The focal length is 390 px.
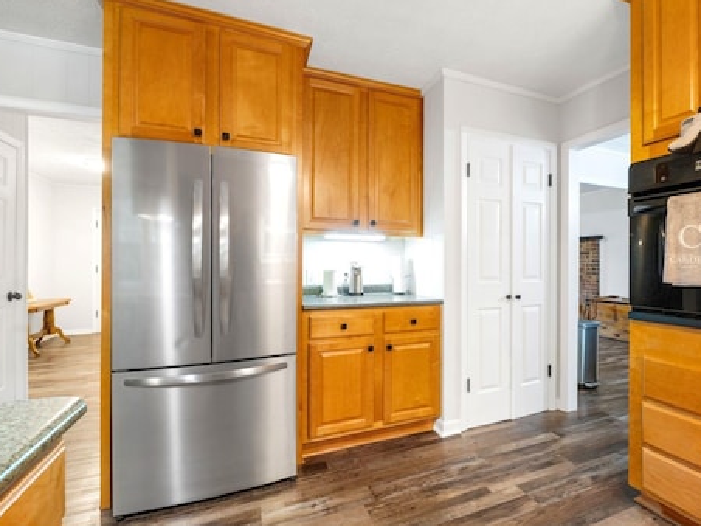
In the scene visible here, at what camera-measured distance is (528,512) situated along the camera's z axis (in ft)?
5.62

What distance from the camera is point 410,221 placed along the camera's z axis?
2.94 metres

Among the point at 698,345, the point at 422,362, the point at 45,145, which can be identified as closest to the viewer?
the point at 698,345

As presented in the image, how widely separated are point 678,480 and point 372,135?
104 inches

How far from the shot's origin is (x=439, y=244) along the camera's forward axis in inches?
106

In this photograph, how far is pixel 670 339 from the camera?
5.03 ft

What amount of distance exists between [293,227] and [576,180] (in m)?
2.34

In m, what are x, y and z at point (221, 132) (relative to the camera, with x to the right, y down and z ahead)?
(-0.66, -0.68, 2.17)

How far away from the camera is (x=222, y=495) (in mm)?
2056

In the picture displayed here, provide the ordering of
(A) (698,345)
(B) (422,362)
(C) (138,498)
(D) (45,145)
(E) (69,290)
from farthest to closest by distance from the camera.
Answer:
(E) (69,290) > (D) (45,145) > (B) (422,362) > (C) (138,498) > (A) (698,345)

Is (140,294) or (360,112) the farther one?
(360,112)

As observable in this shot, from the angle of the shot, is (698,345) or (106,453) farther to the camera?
(106,453)

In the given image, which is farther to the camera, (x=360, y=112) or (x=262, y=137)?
(x=360, y=112)

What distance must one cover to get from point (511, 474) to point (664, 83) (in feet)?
6.99

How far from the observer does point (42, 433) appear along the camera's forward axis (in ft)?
2.42

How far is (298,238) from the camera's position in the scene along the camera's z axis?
2.24 m

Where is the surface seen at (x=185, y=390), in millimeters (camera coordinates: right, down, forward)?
(-798, 636, 2010)

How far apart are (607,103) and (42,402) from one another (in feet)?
10.9

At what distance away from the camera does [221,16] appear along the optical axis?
2.19 meters

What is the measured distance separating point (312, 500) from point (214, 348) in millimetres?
925

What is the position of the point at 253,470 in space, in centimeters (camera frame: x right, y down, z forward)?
(-50, 111, 209)

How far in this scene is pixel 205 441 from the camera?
2029mm

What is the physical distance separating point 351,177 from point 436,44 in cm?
101
